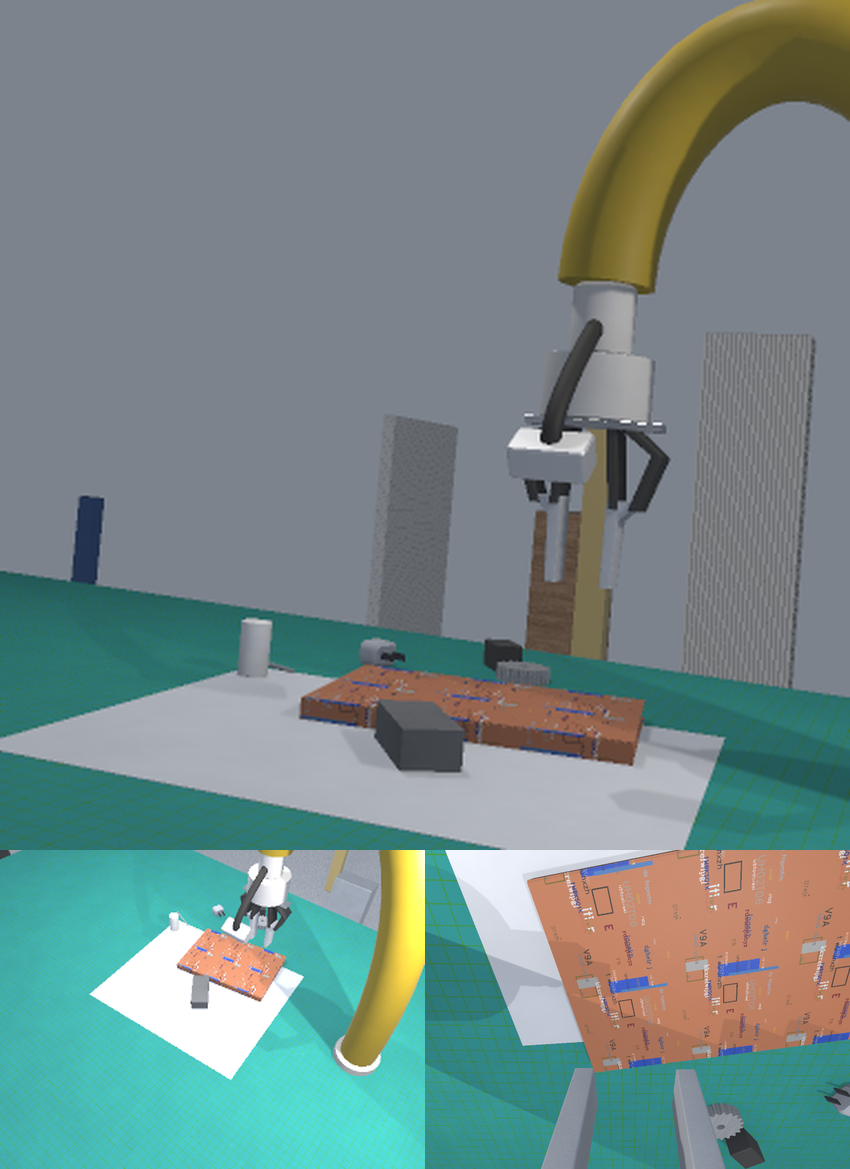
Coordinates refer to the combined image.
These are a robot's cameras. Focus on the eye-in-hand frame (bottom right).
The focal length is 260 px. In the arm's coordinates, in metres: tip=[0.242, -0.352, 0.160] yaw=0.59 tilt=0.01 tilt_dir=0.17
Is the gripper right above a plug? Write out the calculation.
Plug: pixel (841, 1100)
Where the gripper would land: (634, 988)
Error right in the image ≈ 0.208 m
Error up in the image ≈ -0.125 m
Image right, in the arm's axes = (cos(yaw), sin(yaw)) = (cos(0.59), sin(0.59)) = (0.831, 0.556)
Image up, in the arm's axes = (-sin(yaw), cos(yaw)) = (-0.556, 0.831)
Move = error right * image right + error up * image up = 0.208 * (0.831, 0.556) + (-0.125) * (-0.556, 0.831) = (0.242, 0.012) m
Goal = tip + move = (0.242, -0.352) + (0.242, 0.012) = (0.484, -0.340) m
Length of the move = sqrt(0.242^2 + 0.012^2) = 0.242 m
Lined up (within 0.02 m)? 0.242 >= 0.02, so no
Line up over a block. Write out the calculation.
Block: pixel (744, 1149)
Where the gripper would land: (634, 988)
Error right in the image ≈ 0.121 m
Error up in the image ≈ -0.190 m
Image right, in the arm's axes = (cos(yaw), sin(yaw)) = (cos(0.59), sin(0.59)) = (0.831, 0.556)
Image up, in the arm's axes = (-sin(yaw), cos(yaw)) = (-0.556, 0.831)
Move = error right * image right + error up * image up = 0.121 * (0.831, 0.556) + (-0.190) * (-0.556, 0.831) = (0.206, -0.091) m
Goal = tip + move = (0.242, -0.352) + (0.206, -0.091) = (0.448, -0.443) m
Length of the move = sqrt(0.206^2 + (-0.091)^2) = 0.225 m
Lined up already (within 0.02 m)? 0.225 >= 0.02, so no
